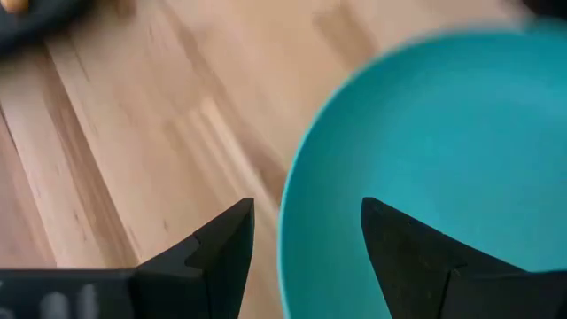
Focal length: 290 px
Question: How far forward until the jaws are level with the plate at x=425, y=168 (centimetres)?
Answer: approx. 7.7cm

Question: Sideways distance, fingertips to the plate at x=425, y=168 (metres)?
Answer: 0.081m right

